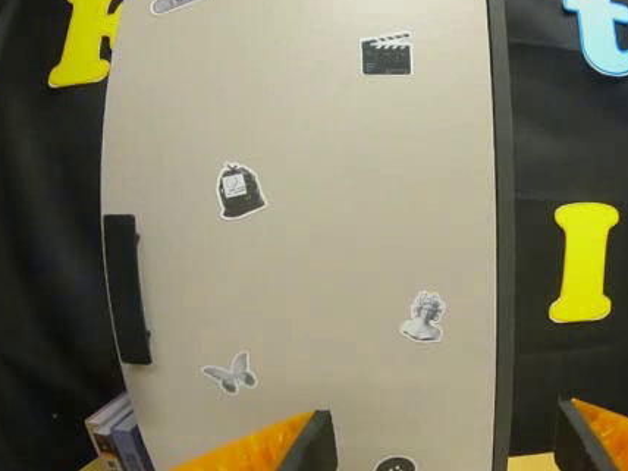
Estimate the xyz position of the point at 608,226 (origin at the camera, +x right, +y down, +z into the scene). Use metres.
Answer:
(0.581, -0.012, 0.801)

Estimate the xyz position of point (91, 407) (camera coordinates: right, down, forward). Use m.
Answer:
(-0.505, 0.418, 0.882)

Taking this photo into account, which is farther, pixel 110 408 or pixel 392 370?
pixel 110 408

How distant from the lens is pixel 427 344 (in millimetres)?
342

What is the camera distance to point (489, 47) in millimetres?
328

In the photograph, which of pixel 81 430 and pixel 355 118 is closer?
pixel 355 118

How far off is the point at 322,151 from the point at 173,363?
8.50 inches

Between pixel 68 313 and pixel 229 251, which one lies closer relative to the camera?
pixel 229 251

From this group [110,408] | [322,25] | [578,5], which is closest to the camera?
[322,25]

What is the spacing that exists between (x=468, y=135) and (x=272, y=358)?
242 millimetres

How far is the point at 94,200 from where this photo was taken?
0.855 meters

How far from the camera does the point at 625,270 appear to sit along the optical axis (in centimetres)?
80.5

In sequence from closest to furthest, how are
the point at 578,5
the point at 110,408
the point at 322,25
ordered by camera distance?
the point at 322,25
the point at 110,408
the point at 578,5

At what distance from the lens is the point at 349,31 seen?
0.325 metres

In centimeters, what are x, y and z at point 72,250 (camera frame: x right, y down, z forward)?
(-49.2, 4.2, 85.8)

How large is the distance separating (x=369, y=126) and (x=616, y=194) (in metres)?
0.724

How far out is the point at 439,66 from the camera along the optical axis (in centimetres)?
32.7

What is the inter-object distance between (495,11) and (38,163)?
879 mm

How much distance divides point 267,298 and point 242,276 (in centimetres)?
2.5

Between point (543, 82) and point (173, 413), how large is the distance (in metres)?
0.861

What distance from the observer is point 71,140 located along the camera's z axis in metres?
0.835

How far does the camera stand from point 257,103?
33.0cm

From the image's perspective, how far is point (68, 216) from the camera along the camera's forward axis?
2.802 ft
